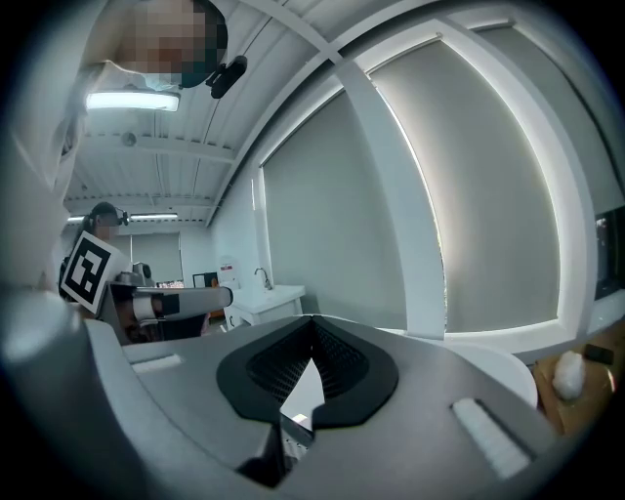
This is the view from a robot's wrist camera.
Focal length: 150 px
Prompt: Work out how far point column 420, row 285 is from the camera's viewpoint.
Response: Point column 420, row 285 has a depth from the camera of 0.64 metres.

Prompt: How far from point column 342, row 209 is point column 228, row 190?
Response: The real-world distance between point column 228, row 190 and point column 342, row 209 is approximately 2.73 metres.

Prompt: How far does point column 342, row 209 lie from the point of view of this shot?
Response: Looking through the camera, point column 342, row 209 is about 1.11 metres away.

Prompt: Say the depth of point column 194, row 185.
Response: Point column 194, row 185 lies at roughly 2.43 metres from the camera.

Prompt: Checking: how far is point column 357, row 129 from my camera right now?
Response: The range from the camera to point column 357, row 129 is 0.96 metres.

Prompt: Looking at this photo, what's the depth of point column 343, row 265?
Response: In camera coordinates, point column 343, row 265 has a depth of 1.12 metres.

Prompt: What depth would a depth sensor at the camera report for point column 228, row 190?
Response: Point column 228, row 190 has a depth from the camera of 2.74 metres.

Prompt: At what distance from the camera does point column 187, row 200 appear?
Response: The scene depth at point column 187, row 200 is 2.79 metres.

